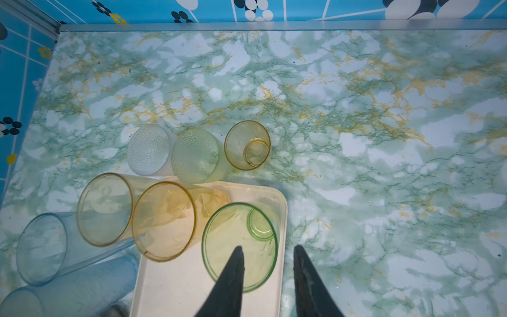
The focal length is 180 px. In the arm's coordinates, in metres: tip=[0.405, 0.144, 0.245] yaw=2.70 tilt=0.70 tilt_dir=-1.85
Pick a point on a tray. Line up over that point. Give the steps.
Tray: pixel (175, 284)
Where the gripper would land: (276, 228)
Gap right in the picture ≈ -0.200 m
Gap up in the picture ≈ -0.117 m
Picture right, in the arm's axes = (cos(yaw), sin(yaw)) = (cos(2.70), sin(2.70)) = (-0.904, 0.427)
Picture up, in the arm's axes = (-sin(yaw), cos(yaw)) = (-0.427, -0.904)
Move = gap right * picture right + gap up * picture up = -0.200 * (-0.904, 0.427) + (-0.117) * (-0.427, -0.904) = (0.231, 0.020) m
Goal = tip + move = (0.405, 0.144) + (0.231, 0.020) = (0.636, 0.164) m
Distance to move = sqrt(0.231^2 + 0.020^2) = 0.232 m
Lined up before the move (within 0.02 m)? 0.232 >= 0.02, so no
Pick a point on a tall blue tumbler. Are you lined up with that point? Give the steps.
Tall blue tumbler: pixel (80, 294)
Where the gripper would land: (276, 228)
Gap right in the picture ≈ -0.289 m
Gap up in the picture ≈ -0.098 m
Picture right, in the arm's axes = (cos(yaw), sin(yaw)) = (cos(2.70), sin(2.70)) = (-0.904, 0.427)
Picture up, in the arm's axes = (-sin(yaw), cos(yaw)) = (-0.427, -0.904)
Move = gap right * picture right + gap up * picture up = -0.289 * (-0.904, 0.427) + (-0.098) * (-0.427, -0.904) = (0.303, -0.035) m
Goal = tip + move = (0.405, 0.144) + (0.303, -0.035) = (0.708, 0.109) m
Distance to move = sqrt(0.303^2 + (-0.035)^2) = 0.305 m
Lined up (within 0.02 m)? 0.305 >= 0.02, so no
